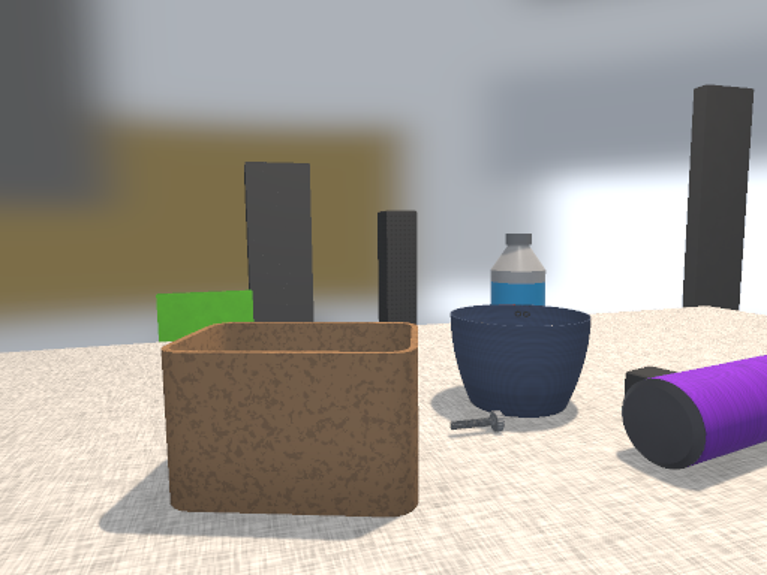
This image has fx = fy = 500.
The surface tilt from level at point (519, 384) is 75°.
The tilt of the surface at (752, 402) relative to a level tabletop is 62°.
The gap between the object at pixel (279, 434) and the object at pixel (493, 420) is 0.033 m.
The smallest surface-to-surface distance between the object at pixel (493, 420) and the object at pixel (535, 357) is 0.020 m.
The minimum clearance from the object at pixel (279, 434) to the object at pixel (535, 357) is 0.075 m.
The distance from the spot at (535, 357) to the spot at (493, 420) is 0.054 m.
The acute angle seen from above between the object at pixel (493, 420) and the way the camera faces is 77°.
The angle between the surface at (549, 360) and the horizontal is 81°.
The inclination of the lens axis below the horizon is 6°.
